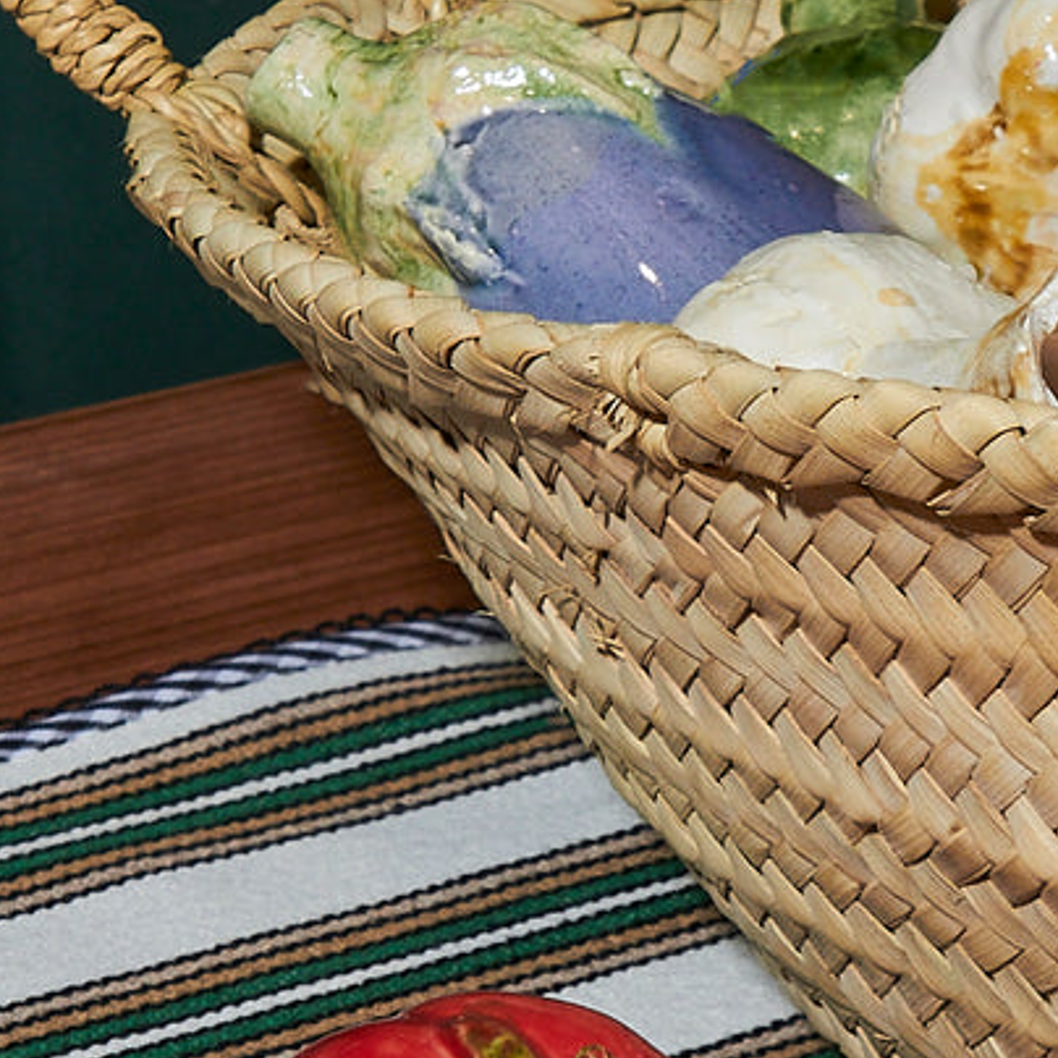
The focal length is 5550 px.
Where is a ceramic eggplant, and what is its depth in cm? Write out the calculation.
Location: (532, 163)
Edge pixels: (244, 95), (873, 223)
Apparent span = sqrt((873 - 244)^2 + (223 - 95)^2) = 642 px
Physical span ≈ 9.4 cm
Depth = focal length * physical span / apparent span = 5550 * 9.4 / 642 = 81.3 cm
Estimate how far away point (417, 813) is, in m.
0.927
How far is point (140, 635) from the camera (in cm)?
98.7
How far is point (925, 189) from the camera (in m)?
0.849
